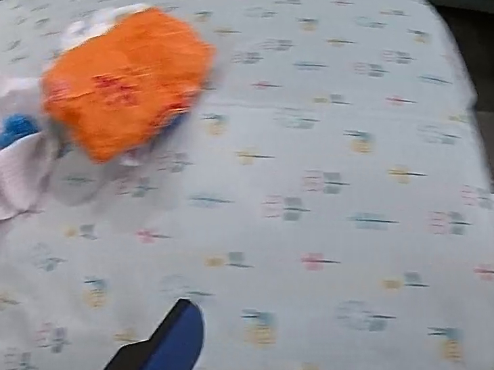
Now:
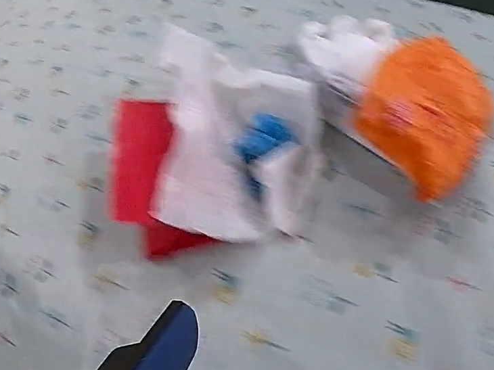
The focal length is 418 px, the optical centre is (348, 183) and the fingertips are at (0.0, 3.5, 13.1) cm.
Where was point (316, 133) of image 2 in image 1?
[49, 121]
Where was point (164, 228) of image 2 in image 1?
out of view
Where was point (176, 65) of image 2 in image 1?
out of view
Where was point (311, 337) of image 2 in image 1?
[33, 294]
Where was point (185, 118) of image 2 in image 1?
out of view
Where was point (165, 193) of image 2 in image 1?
out of view
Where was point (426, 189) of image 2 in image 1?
[95, 152]
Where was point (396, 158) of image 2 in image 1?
[73, 130]
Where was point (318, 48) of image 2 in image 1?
[70, 45]
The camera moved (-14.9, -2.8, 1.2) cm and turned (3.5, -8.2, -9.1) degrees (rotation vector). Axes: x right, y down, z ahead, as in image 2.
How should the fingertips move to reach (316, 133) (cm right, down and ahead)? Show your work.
In image 1: (49, 121)
Lens distortion: too large to triangulate
Depth ≈ 25.5 cm
Right of the camera = (x - centre x) * depth / focal length = (316 - 348) * 25.5 / 418 = -2.0 cm
Down from the camera = (y - centre y) * depth / focal length = (133 - 183) * 25.5 / 418 = -3.1 cm
Offset = (right, down, depth) - fingertips = (-2.0, -3.1, 25.5) - (0.0, 3.5, 13.1) = (-2.0, -6.6, 12.4) cm
Between the fingers? no
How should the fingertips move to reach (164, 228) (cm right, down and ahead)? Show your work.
In image 1: out of view, so can't triangulate
Depth ≈ 21.8 cm
Right of the camera ≈ -10.4 cm
Down from the camera ≈ 2.5 cm
Offset = (right, down, depth) - fingertips = (-10.4, 2.5, 21.8) - (0.0, 3.5, 13.1) = (-10.4, -1.0, 8.7) cm
Between the fingers? no
